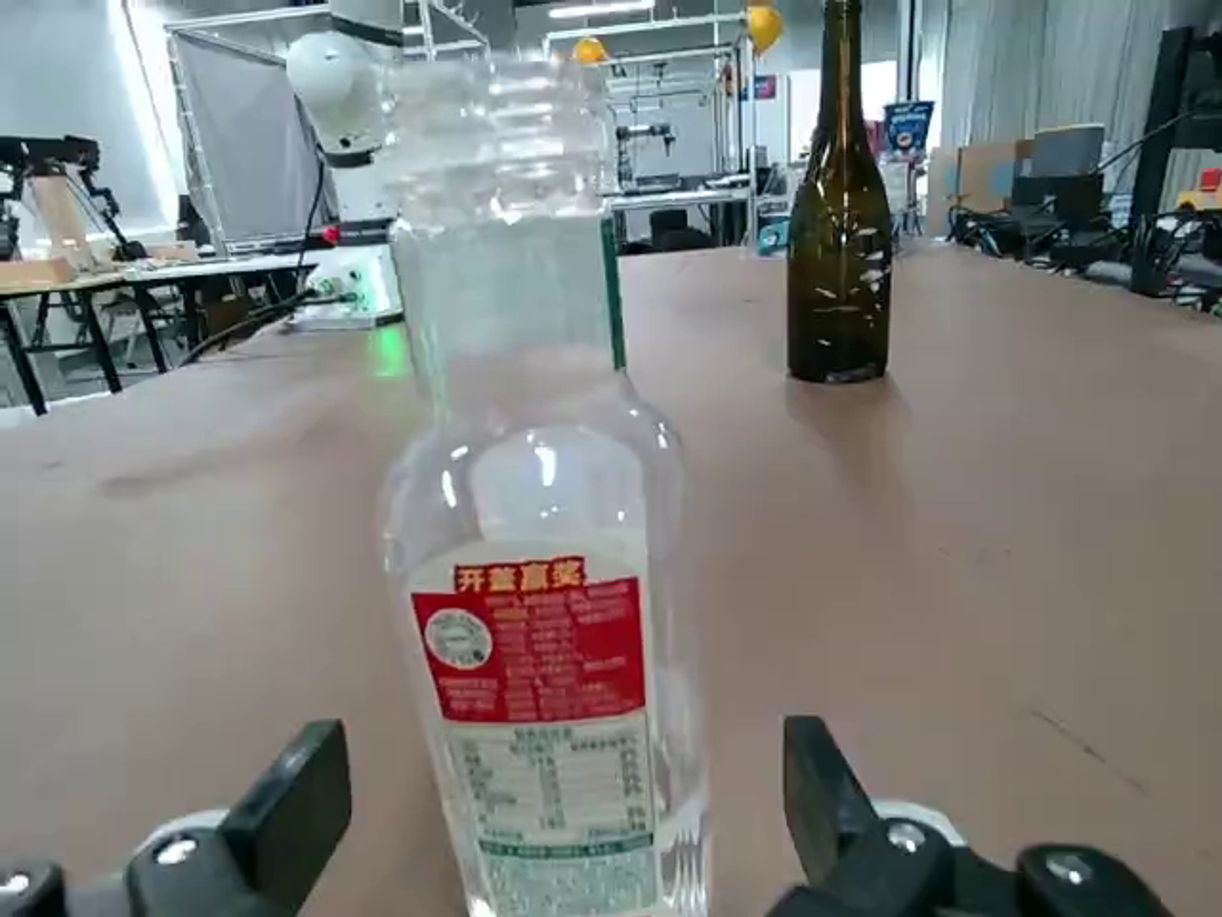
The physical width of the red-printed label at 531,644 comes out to 4.0 centimeters.
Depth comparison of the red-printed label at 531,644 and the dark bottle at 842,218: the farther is the dark bottle.
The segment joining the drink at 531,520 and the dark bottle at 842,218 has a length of 54.5 centimeters.
